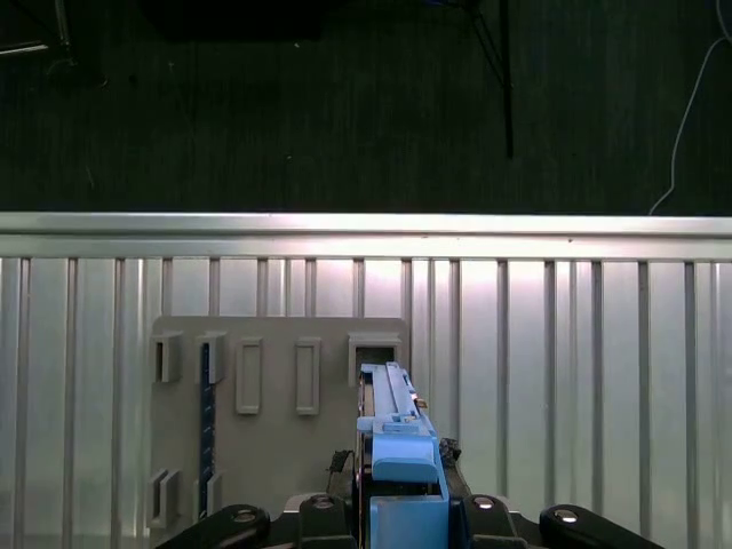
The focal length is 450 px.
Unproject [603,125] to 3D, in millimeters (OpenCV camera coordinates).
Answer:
(637, -415, 1206)

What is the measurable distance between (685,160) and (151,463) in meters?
1.42

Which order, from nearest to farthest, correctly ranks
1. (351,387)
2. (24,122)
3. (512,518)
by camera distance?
(512,518) → (351,387) → (24,122)

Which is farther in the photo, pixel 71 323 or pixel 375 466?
pixel 71 323

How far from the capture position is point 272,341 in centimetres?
35.9

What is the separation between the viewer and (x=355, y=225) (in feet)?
1.22

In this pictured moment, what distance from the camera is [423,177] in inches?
46.88

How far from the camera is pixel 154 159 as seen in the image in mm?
1191

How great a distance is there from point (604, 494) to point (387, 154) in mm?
976

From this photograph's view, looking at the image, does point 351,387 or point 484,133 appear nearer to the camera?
point 351,387

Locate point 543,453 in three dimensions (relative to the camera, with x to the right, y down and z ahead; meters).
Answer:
(0.146, 0.143, 0.370)

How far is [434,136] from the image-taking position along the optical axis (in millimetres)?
1195

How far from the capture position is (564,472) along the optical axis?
1.214 ft

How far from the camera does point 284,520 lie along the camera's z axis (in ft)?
0.35

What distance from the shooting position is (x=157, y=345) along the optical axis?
0.34m

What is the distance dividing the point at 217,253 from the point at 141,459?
180 mm

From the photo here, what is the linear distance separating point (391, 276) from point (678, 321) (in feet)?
0.80

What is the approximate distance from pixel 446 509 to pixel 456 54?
1.29 meters

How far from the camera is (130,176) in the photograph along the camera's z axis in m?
1.19

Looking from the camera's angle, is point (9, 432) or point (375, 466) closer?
point (375, 466)

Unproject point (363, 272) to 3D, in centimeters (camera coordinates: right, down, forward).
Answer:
(-0.3, -0.6, 37.6)

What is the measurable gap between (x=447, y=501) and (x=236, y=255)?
0.29m

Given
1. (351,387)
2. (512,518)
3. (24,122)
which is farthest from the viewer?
(24,122)
